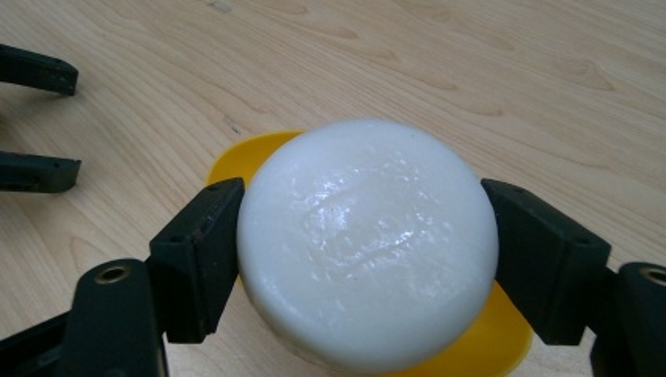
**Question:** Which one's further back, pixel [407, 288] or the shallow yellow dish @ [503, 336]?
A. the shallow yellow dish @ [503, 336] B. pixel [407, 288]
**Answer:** A

